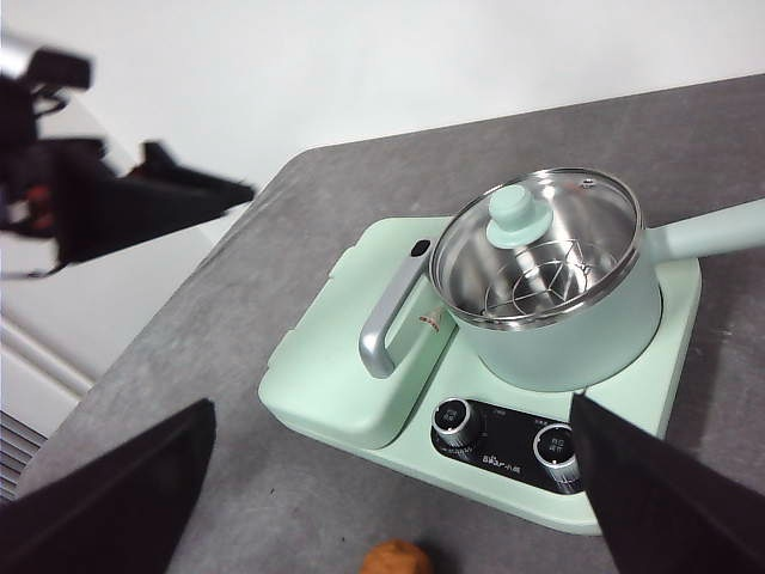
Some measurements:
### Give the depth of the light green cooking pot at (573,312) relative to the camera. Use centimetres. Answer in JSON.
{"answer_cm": 34.6}

